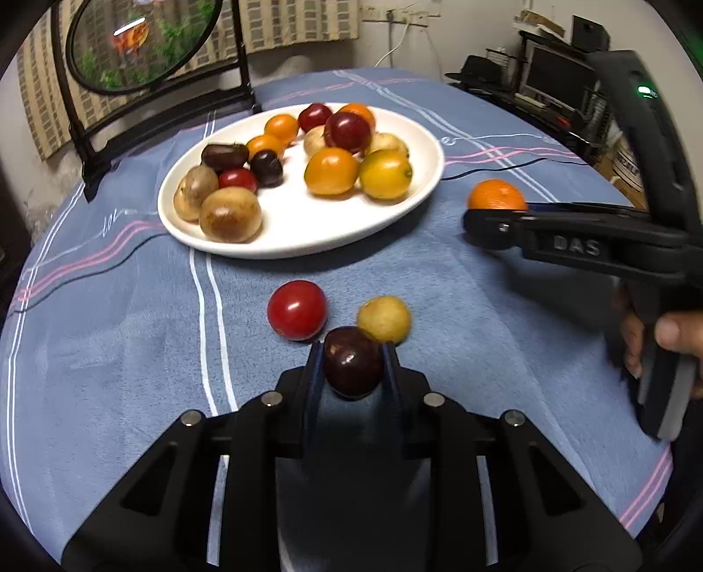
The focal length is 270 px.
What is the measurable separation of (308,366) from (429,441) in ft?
0.174

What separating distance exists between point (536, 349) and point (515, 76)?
5.388 ft

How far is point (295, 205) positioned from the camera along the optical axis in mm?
203

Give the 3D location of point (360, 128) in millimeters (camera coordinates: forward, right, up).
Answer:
(186, 7, 116)

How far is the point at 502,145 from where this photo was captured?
0.270 meters

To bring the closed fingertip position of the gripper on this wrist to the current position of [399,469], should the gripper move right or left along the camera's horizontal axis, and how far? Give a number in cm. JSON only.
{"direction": "right", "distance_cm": 2.2}

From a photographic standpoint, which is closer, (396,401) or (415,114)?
(396,401)

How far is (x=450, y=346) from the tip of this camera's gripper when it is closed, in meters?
0.053

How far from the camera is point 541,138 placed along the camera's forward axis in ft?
1.002

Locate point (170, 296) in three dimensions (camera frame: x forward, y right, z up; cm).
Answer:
(15.7, -12.5, -1.2)

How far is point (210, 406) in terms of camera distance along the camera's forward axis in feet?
0.376

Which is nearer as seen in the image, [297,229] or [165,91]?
[297,229]

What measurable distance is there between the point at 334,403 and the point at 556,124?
1.090 m

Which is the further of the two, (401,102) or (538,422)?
(401,102)

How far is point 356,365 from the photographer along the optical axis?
0.349ft

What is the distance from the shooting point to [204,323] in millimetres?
145

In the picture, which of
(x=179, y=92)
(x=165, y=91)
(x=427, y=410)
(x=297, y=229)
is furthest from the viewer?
(x=179, y=92)

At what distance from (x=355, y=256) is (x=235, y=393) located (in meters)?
0.108

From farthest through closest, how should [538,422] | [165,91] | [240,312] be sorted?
1. [165,91]
2. [240,312]
3. [538,422]

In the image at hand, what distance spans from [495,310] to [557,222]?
0.074m

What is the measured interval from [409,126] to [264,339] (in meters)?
0.242

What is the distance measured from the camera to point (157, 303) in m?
0.153

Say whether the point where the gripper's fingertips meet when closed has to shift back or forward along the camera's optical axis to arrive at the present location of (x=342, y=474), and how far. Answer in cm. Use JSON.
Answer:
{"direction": "back", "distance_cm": 3.4}

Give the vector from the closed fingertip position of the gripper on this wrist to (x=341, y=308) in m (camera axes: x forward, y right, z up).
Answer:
(0.020, -0.005, 0.018)

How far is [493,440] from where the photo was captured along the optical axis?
0.202ft

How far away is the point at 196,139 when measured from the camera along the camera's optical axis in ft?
1.117

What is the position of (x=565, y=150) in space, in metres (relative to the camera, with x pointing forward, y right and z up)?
(0.298, 0.348, 0.209)
